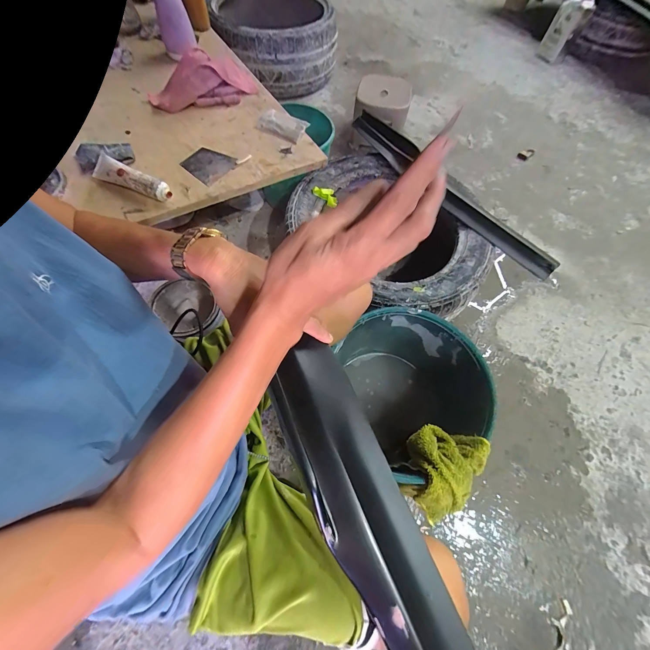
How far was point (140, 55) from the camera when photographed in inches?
31.97

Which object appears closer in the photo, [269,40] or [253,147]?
[253,147]

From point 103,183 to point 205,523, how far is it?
645mm

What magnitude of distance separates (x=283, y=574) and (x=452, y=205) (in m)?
0.906

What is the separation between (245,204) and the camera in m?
1.069

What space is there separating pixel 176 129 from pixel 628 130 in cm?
228.5

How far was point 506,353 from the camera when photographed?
34.76 inches

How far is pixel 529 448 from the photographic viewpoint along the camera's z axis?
2.520 feet

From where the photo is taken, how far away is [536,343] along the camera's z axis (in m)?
0.913

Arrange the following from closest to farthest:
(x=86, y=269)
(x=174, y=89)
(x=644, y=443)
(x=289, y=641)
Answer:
(x=86, y=269)
(x=289, y=641)
(x=174, y=89)
(x=644, y=443)

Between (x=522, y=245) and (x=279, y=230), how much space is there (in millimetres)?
781

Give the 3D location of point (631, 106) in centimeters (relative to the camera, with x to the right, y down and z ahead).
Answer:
(168.4, -120.3, 157.5)

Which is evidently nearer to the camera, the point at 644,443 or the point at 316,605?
the point at 316,605

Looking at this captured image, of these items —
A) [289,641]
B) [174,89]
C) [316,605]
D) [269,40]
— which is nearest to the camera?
[316,605]

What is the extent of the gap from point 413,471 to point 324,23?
1830mm

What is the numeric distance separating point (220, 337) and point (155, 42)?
36.86 inches

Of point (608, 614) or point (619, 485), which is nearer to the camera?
point (608, 614)

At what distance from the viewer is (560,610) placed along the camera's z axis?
622 mm

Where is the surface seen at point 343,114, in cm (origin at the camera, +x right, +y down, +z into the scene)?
(9.0, -99.8, 135.8)

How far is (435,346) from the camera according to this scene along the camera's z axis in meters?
0.629

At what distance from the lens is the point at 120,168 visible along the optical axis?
56.1cm

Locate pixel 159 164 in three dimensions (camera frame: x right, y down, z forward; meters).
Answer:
(-0.357, -0.345, 0.618)

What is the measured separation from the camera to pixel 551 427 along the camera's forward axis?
0.799m
